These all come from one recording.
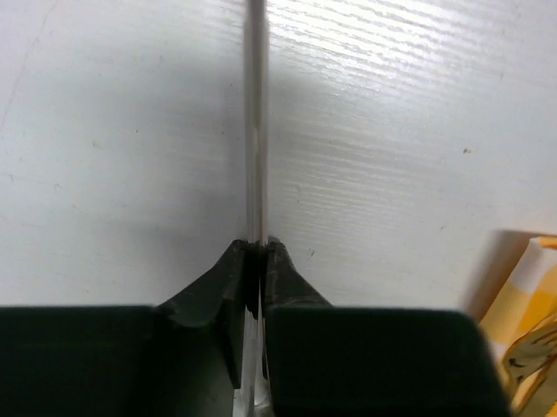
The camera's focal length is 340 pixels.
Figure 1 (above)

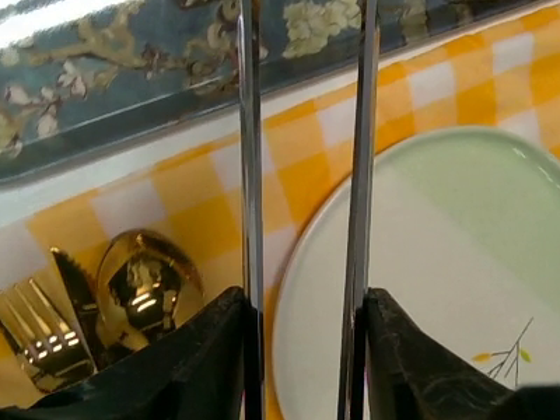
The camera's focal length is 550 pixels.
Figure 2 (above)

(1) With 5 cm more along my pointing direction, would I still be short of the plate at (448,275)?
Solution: Yes.
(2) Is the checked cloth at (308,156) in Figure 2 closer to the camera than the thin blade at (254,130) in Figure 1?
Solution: No.
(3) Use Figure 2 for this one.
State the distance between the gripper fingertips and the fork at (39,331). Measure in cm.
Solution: Roughly 13.0 cm.
